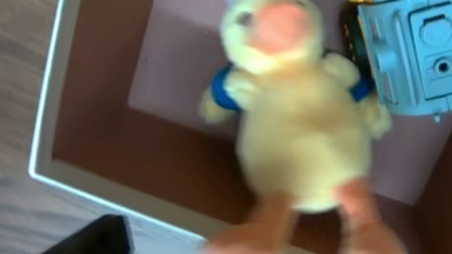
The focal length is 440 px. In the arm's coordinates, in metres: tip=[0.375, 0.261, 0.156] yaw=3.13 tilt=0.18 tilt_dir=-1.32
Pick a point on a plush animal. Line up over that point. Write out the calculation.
Plush animal: pixel (315, 116)
Spot straight below the gripper: (299, 99)
Offset right in the image: about 0.008 m
Offset up in the image: about -0.007 m
Image right, in the arm's axes = (cos(yaw), sin(yaw)) = (cos(3.13), sin(3.13)) = (-1.000, 0.012)
Image up, in the arm's axes = (-sin(yaw), cos(yaw)) = (-0.012, -1.000)
Move = offset right * image right + offset up * image up = 0.008 * (-1.000, 0.012) + (-0.007) * (-0.012, -1.000) = (-0.008, 0.007) m
New position = tip + move = (0.375, 0.261) + (-0.008, 0.007) = (0.367, 0.268) m
Length of the move = sqrt((-0.008)^2 + 0.007^2) = 0.011 m
Lined up before moving (within 0.02 m)? 0.011 < 0.02, so yes
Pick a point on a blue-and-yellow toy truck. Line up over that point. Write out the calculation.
Blue-and-yellow toy truck: pixel (417, 30)
Spot straight below the gripper: (299, 99)
Offset right in the image: about 0.048 m
Offset up in the image: about 0.034 m
Image right, in the arm's axes = (cos(yaw), sin(yaw)) = (cos(3.13), sin(3.13)) = (-1.000, 0.012)
Image up, in the arm's axes = (-sin(yaw), cos(yaw)) = (-0.012, -1.000)
Move = offset right * image right + offset up * image up = 0.048 * (-1.000, 0.012) + 0.034 * (-0.012, -1.000) = (-0.048, -0.033) m
New position = tip + move = (0.375, 0.261) + (-0.048, -0.033) = (0.327, 0.228) m
Length of the move = sqrt((-0.048)^2 + (-0.033)^2) = 0.058 m
Lined up before moving (within 0.02 m)? 0.058 >= 0.02, so no
